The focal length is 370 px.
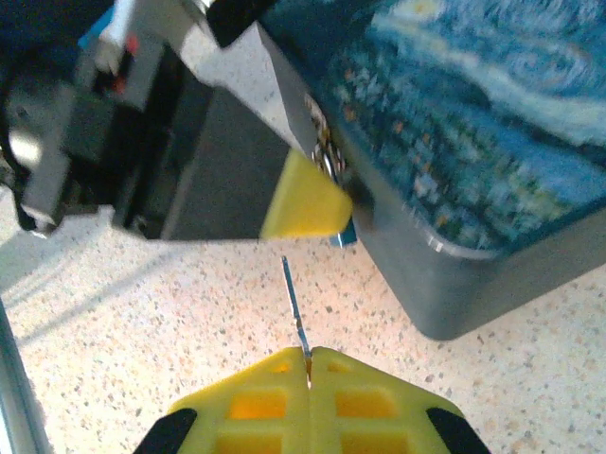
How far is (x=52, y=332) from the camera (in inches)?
11.56

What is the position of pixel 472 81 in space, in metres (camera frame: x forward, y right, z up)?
(0.128, 0.058, 0.052)

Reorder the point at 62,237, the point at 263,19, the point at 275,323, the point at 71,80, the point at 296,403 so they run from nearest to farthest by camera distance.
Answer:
1. the point at 296,403
2. the point at 71,80
3. the point at 263,19
4. the point at 275,323
5. the point at 62,237

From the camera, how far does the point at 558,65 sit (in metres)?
0.12

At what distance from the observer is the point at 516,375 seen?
16.1 cm

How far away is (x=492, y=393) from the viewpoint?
0.529 feet

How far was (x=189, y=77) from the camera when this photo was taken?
0.437 ft

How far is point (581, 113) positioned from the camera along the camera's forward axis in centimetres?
11.3

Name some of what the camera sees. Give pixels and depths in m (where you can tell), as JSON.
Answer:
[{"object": "padlock", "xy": [343, 235], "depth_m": 0.156}, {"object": "thin key", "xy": [292, 288]}]

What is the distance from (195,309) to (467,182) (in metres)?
0.20

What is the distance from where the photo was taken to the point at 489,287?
0.363ft

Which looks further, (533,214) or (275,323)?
(275,323)

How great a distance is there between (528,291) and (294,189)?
100 mm

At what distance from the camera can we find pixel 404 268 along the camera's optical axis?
140 millimetres

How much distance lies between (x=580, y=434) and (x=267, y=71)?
1.066 feet

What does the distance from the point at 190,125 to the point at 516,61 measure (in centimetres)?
11.8

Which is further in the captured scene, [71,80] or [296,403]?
[71,80]

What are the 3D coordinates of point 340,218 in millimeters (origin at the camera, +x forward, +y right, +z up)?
(152, 15, 5)
